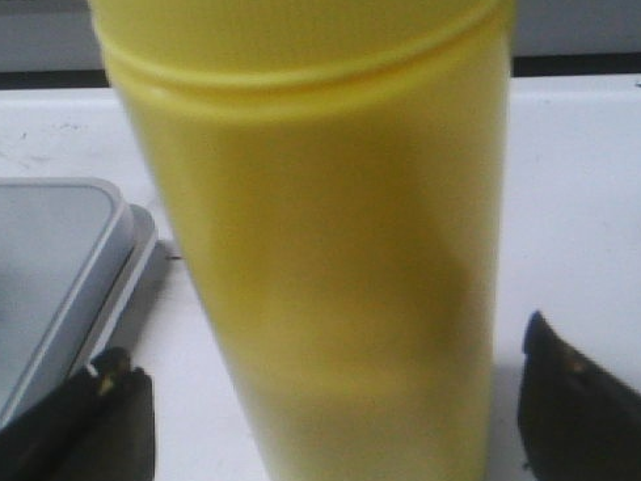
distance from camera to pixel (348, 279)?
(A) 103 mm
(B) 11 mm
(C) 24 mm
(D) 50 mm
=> A
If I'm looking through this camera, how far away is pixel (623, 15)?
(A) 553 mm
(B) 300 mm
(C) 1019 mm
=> B
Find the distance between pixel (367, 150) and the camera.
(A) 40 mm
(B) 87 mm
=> B
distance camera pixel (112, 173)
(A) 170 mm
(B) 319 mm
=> B
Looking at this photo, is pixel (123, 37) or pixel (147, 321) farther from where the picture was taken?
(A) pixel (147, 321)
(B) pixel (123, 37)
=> A
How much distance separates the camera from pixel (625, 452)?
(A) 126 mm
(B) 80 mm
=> B
